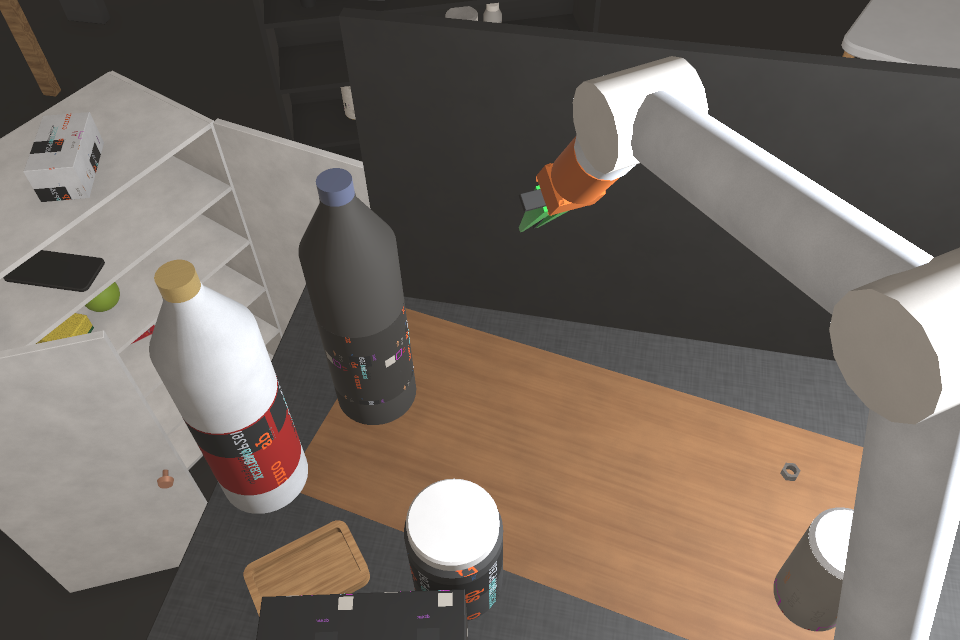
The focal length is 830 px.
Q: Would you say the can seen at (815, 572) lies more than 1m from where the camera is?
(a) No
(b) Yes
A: (a)
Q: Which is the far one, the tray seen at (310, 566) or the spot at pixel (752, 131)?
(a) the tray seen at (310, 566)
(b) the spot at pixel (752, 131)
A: (b)
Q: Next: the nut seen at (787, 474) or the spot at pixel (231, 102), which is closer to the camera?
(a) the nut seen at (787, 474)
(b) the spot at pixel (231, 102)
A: (a)
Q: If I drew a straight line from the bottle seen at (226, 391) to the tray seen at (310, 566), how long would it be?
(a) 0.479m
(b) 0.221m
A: (b)
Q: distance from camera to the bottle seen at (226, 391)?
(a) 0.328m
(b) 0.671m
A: (b)
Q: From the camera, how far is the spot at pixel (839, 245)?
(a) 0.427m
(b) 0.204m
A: (a)
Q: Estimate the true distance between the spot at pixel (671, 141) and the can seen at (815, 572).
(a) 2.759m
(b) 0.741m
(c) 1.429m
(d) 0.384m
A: (d)
